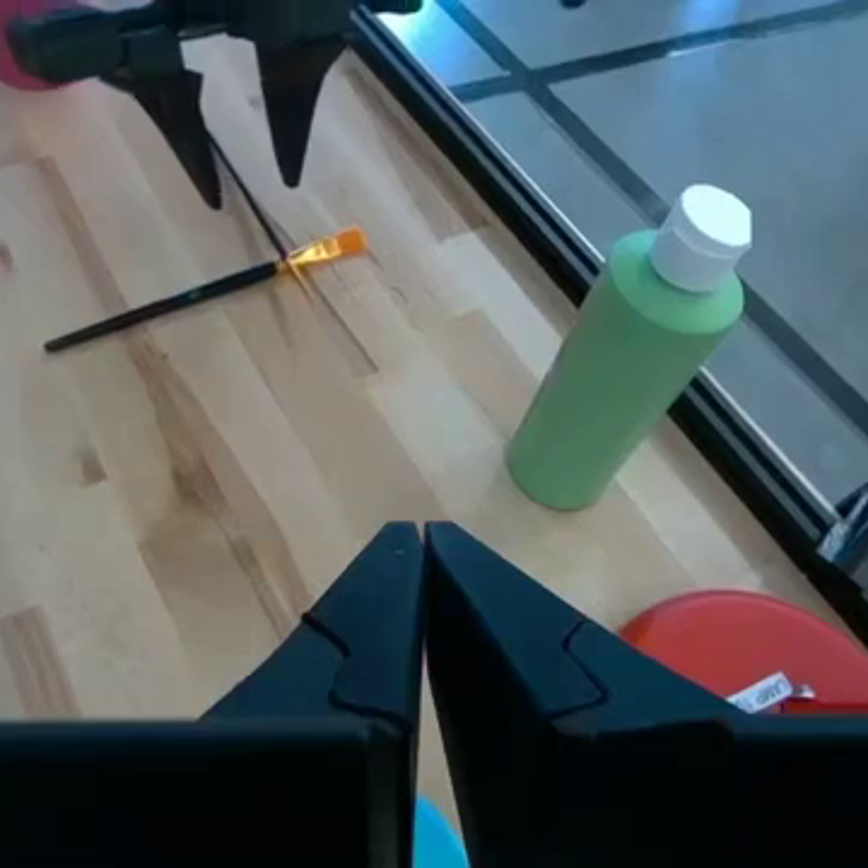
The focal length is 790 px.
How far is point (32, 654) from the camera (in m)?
0.31
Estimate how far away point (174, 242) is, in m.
0.44
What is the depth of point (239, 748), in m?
0.04
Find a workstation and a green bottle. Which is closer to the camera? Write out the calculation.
Workstation: pixel (95, 507), depth ~ 34.7 cm
Green bottle: pixel (664, 300), depth ~ 26.8 cm
Depths: 26.8 < 34.7
Closer: green bottle
